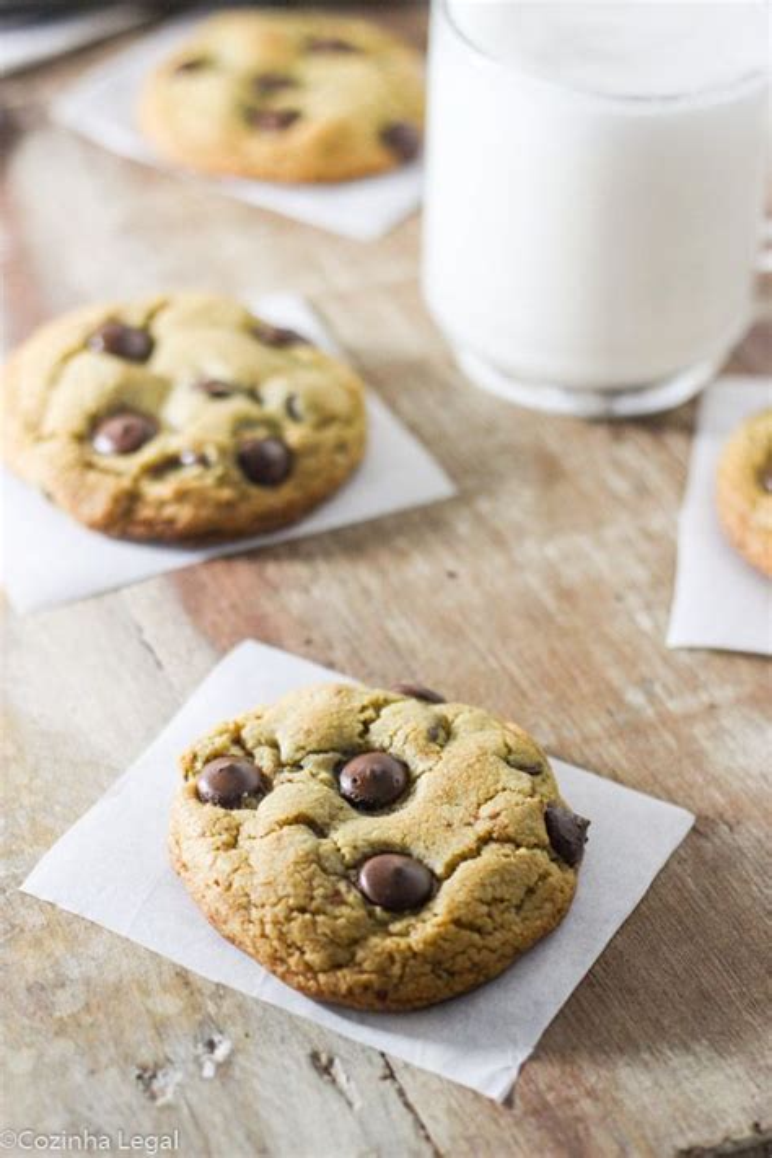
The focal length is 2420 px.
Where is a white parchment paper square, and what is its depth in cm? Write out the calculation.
Position in the image: (424, 1038)
Edges: (67, 833), (653, 960)
Apparent size = sqrt((653 - 67)^2 + (960 - 833)^2) = 600 px
True size: about 12.6 cm
Distance from the camera = focal length * true size / apparent size = 2420 * 12.6 / 600 = 50.8 cm
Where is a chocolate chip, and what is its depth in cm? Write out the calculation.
Position in the image: (394, 881)
Edges: (359, 873), (432, 890)
Apparent size = sqrt((432 - 359)^2 + (890 - 873)^2) = 75 px
True size: about 1.5 cm
Distance from the camera = focal length * true size / apparent size = 2420 * 1.5 / 75 = 48.4 cm
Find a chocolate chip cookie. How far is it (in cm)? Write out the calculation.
Position in the image: (375, 841)
Edges: (173, 815), (577, 870)
Apparent size = sqrt((577 - 173)^2 + (870 - 815)^2) = 408 px
True size: about 8.4 cm
Distance from the camera = focal length * true size / apparent size = 2420 * 8.4 / 408 = 49.8 cm
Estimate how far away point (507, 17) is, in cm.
58.4
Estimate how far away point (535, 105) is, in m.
0.580
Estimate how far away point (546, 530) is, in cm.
61.2
